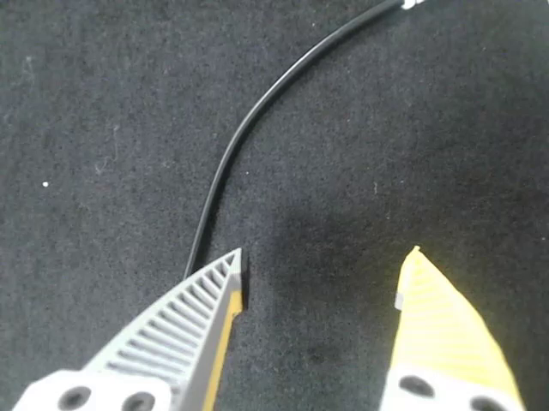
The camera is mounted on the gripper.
pixel <461, 93> z-depth (cm): 13.6
pixel <443, 273> to pixel <204, 225> straight line (cm): 8.8
pixel <87, 17> z distance from camera (cm): 15.2
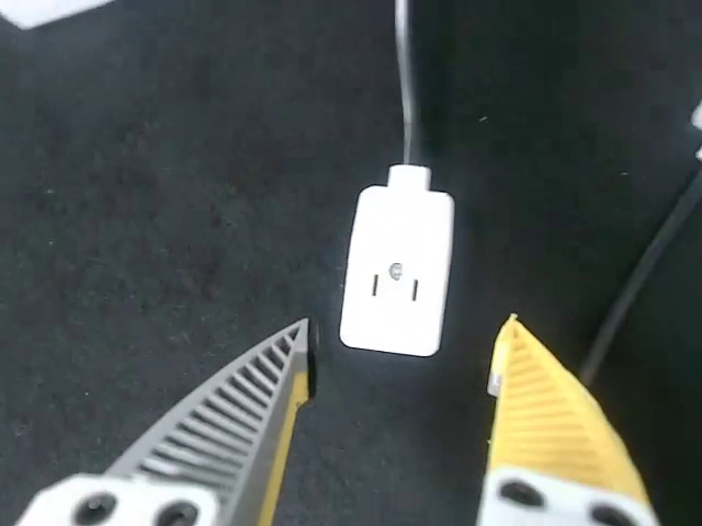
pixel <426, 166> z-depth (cm): 16.6
the black cloth tabletop at pixel <155, 164> to the white rectangular plastic outlet socket at pixel <397, 271> straight line (cm): 9.5
the black cloth tabletop at pixel <155, 164> z distance from camera (cm): 17.7
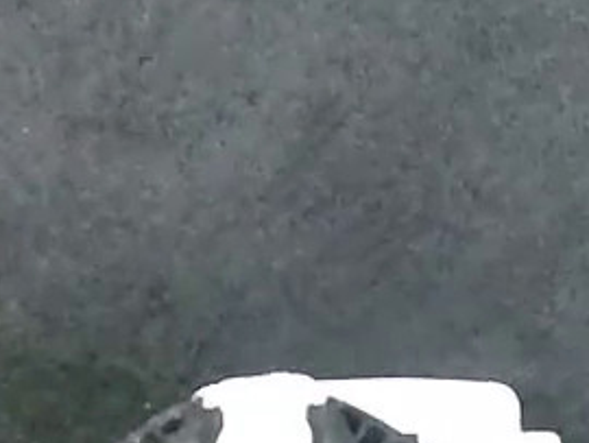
pixel <121, 265> z-depth (cm): 16.6
the white plug at pixel <470, 433> to pixel <3, 428> straight line (cm): 7.5
the white plug at pixel <470, 433> z distance from camera (cm): 14.8
